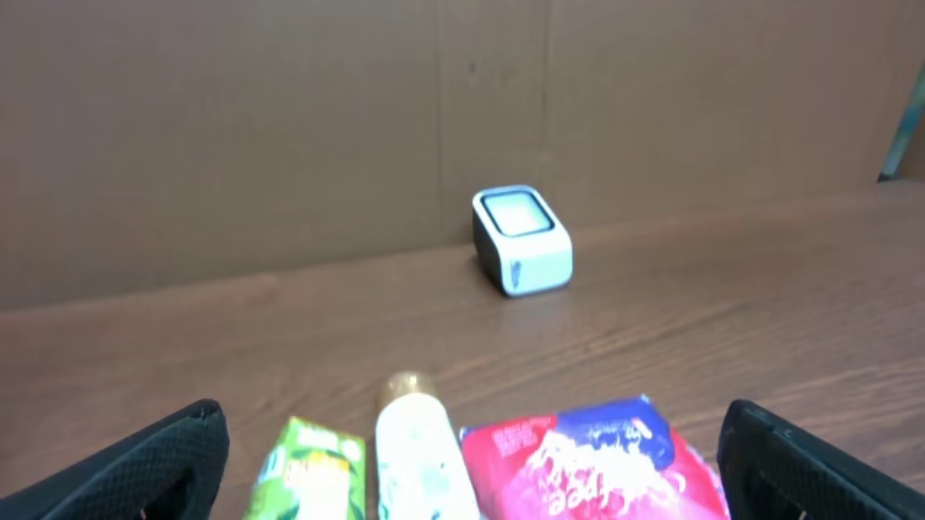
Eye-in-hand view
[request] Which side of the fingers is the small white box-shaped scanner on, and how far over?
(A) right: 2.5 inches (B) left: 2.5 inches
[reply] A
